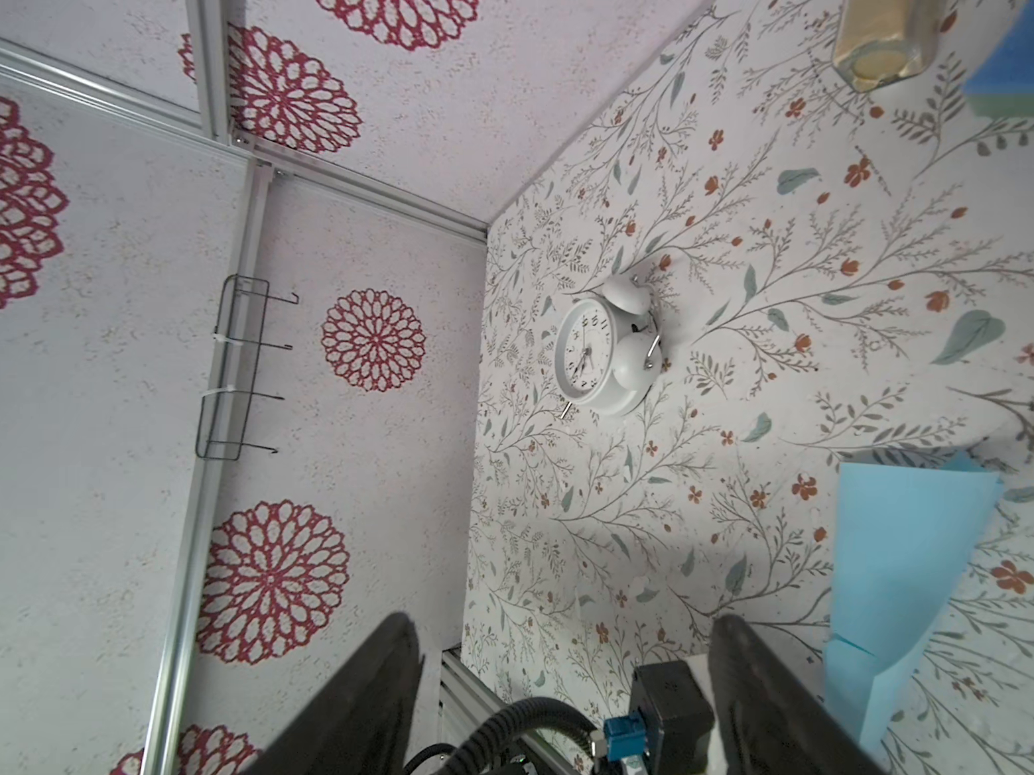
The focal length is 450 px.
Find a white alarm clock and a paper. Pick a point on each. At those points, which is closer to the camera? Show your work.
White alarm clock: at (606, 341), depth ≈ 43.1 cm
Paper: at (911, 515), depth ≈ 23.3 cm
Comparison: 23.3 < 43.1
Answer: paper
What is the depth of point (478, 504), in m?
0.717
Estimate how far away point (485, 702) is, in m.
0.621
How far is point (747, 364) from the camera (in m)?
0.349
